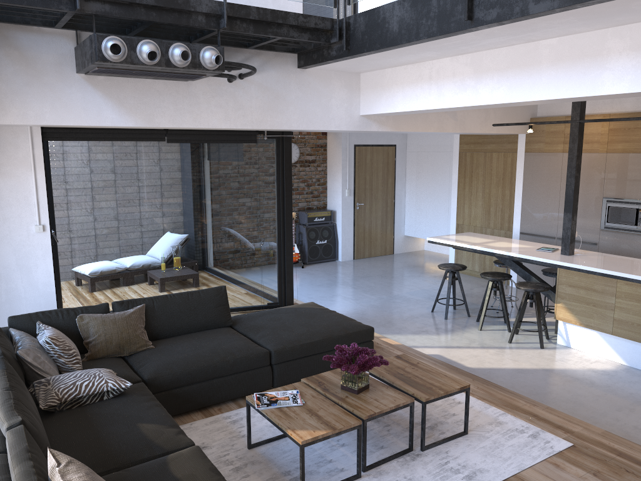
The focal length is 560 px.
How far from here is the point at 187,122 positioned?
5.10 meters

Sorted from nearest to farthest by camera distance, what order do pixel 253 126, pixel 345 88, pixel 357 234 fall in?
pixel 253 126, pixel 345 88, pixel 357 234

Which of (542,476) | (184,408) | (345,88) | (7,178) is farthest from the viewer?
(345,88)

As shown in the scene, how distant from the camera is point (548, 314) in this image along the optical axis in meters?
6.96

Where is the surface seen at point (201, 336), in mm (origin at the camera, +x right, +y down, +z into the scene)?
(-957, 701, 4478)

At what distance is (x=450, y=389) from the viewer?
351 cm

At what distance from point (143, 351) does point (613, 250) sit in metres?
5.84

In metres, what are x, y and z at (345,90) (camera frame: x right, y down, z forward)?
(0.27, -1.72, 6.02)

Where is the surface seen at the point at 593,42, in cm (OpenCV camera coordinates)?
(193, -146, 392)

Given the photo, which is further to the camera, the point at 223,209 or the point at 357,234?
the point at 357,234

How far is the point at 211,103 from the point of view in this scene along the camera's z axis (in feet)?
17.1

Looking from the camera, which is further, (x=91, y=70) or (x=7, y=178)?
(x=7, y=178)

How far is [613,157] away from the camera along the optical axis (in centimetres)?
690

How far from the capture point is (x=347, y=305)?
24.3 ft

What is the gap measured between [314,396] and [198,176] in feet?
11.3

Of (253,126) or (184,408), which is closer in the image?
(184,408)

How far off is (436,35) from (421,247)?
298 inches

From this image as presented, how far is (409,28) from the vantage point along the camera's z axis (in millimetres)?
4276

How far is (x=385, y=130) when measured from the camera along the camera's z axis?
6407 millimetres

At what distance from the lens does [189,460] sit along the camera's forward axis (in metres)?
2.70

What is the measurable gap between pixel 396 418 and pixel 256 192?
10.9ft

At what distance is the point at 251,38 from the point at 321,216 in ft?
17.4

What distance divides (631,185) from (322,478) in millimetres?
5611
